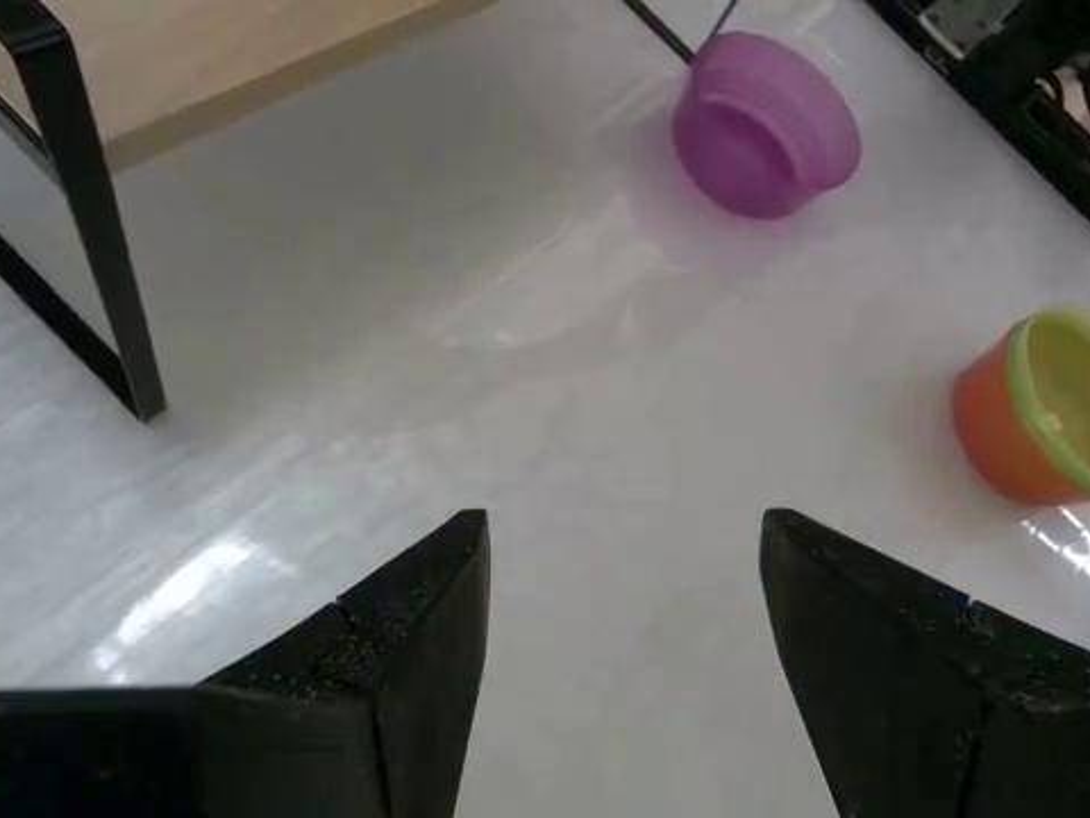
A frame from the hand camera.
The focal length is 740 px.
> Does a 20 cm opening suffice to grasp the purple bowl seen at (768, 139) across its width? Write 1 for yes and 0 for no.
1
